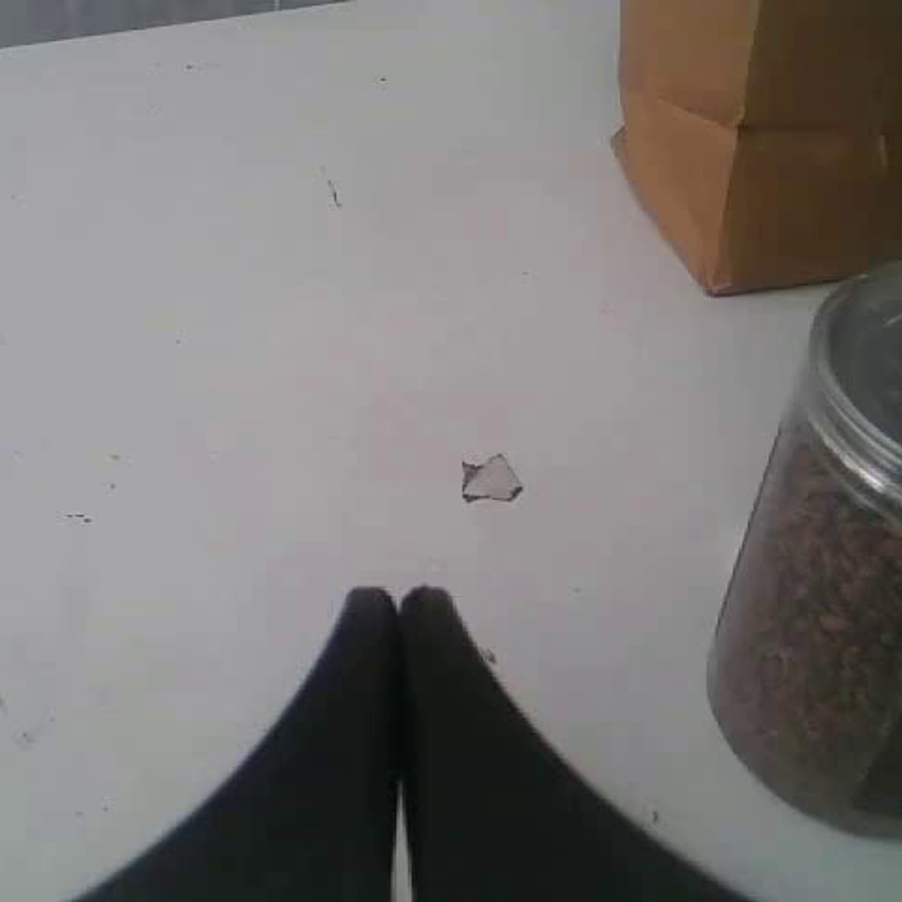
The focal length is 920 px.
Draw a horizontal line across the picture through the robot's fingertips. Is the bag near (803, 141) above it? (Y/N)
Y.
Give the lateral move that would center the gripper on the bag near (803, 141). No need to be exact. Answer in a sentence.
To be in line with the bag, the fingertips should slide 6 inches right.
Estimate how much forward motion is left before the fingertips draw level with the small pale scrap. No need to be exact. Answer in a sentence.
The fingertips would draw even with the small pale scrap after a forward move of 7 inches.
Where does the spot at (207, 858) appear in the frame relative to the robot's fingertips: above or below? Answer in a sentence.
The spot at (207, 858) appears below the robot's fingertips in the frame.
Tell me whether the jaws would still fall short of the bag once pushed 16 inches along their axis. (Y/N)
N
